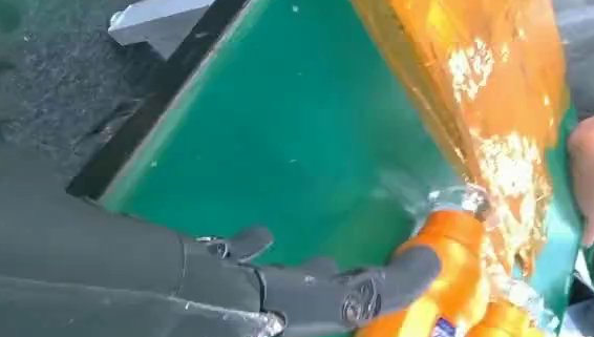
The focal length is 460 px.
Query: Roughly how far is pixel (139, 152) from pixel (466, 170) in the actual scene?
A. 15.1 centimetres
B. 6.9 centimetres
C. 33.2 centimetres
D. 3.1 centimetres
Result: C.
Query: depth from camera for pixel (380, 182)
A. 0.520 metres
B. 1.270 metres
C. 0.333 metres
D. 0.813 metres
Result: C.
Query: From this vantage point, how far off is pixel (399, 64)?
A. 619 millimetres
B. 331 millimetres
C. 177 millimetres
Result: B.
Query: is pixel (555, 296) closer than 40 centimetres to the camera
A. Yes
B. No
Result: B.
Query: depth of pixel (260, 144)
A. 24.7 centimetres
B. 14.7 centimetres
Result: A.
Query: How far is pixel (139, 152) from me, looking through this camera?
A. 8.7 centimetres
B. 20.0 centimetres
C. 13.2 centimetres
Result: B.
